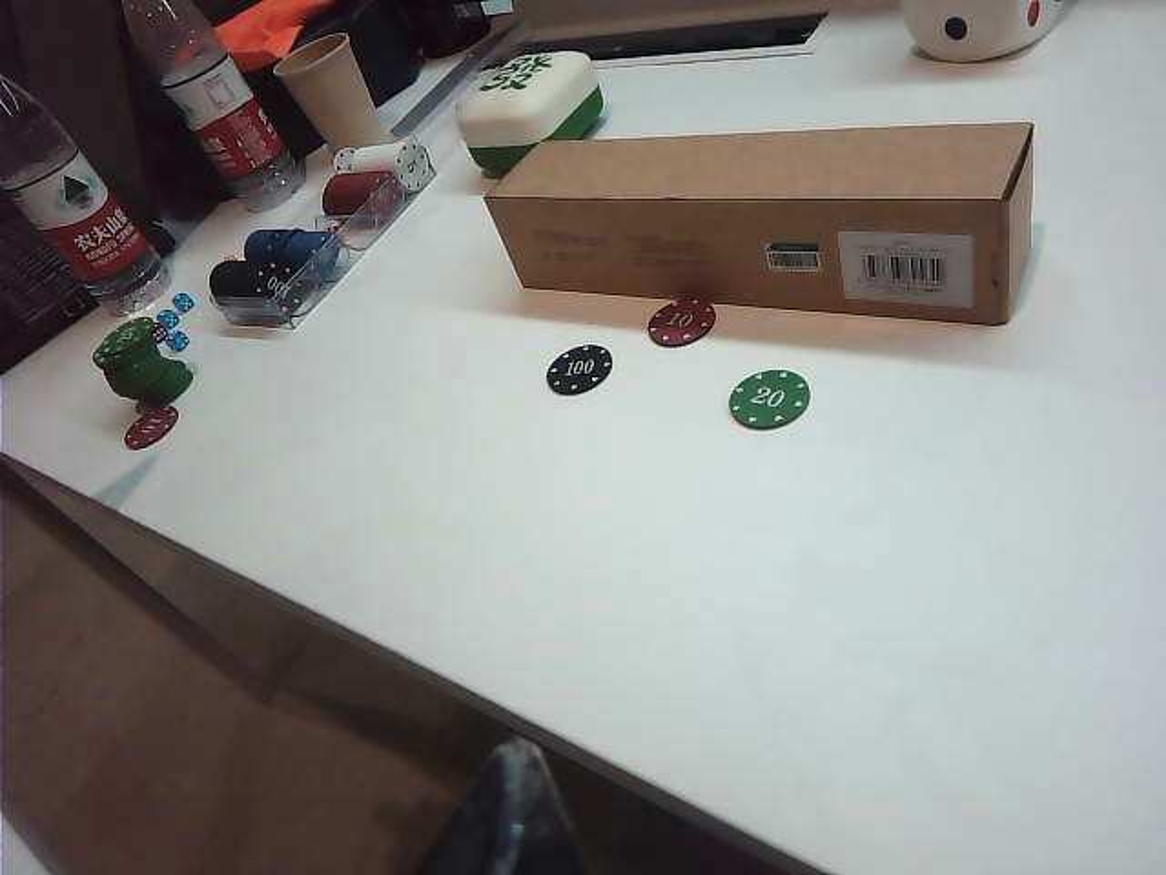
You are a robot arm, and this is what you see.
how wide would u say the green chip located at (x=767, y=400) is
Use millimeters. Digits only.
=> 38
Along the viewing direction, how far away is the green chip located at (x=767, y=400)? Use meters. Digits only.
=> 0.400
